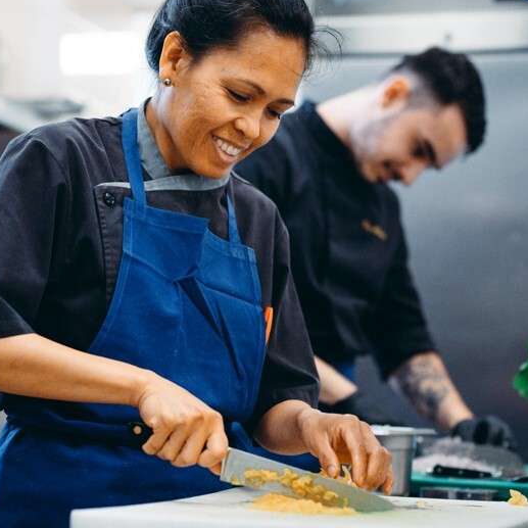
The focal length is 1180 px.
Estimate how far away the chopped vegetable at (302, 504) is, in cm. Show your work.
Endpoints: (252, 502), (355, 511)
Real size: about 11.3 cm
Apparent size = sqrt((355 - 252)^2 + (511 - 502)^2) = 103 px
Distance from the camera = focal length * real size / apparent size = 1180 * 11.3 / 103 = 129.5 cm
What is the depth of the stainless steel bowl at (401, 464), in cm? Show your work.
Endpoints: (402, 426), (402, 496)
Real size: about 11.8 cm
Apparent size = 496 - 426 = 70 px
Distance from the camera = focal length * real size / apparent size = 1180 * 11.8 / 70 = 198.9 cm
